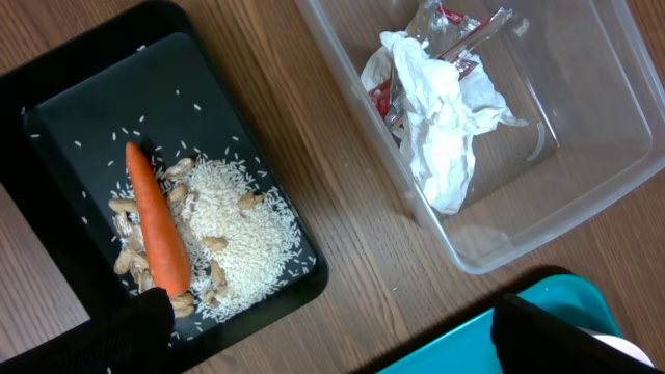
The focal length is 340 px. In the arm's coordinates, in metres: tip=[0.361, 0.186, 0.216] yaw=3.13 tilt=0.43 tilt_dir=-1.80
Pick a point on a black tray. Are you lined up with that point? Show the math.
Black tray: at (79, 94)
Where the gripper would land: (309, 214)
Error right in the image ≈ -0.201 m
Error up in the image ≈ 0.105 m
Image right, in the arm's axes = (cos(yaw), sin(yaw)) = (cos(3.13), sin(3.13)) = (-1.000, 0.012)
Image up, in the arm's axes = (-sin(yaw), cos(yaw)) = (-0.012, -1.000)
Move = error right * image right + error up * image up = -0.201 * (-1.000, 0.012) + 0.105 * (-0.012, -1.000) = (0.200, -0.107) m
New position = tip + move = (0.361, 0.186) + (0.200, -0.107) = (0.561, 0.079) m
Length of the move = sqrt(0.200^2 + (-0.107)^2) = 0.227 m
Lined up (within 0.02 m)? 0.227 >= 0.02, so no
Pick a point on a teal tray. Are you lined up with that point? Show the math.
Teal tray: at (460, 352)
Where the gripper would land: (309, 214)
Error right in the image ≈ 0.151 m
Error up in the image ≈ -0.137 m
Image right, in the arm's axes = (cos(yaw), sin(yaw)) = (cos(3.13), sin(3.13)) = (-1.000, 0.012)
Image up, in the arm's axes = (-sin(yaw), cos(yaw)) = (-0.012, -1.000)
Move = error right * image right + error up * image up = 0.151 * (-1.000, 0.012) + (-0.137) * (-0.012, -1.000) = (-0.149, 0.139) m
New position = tip + move = (0.361, 0.186) + (-0.149, 0.139) = (0.212, 0.325) m
Length of the move = sqrt((-0.149)^2 + 0.139^2) = 0.204 m
Lined up (within 0.02 m)? 0.204 >= 0.02, so no
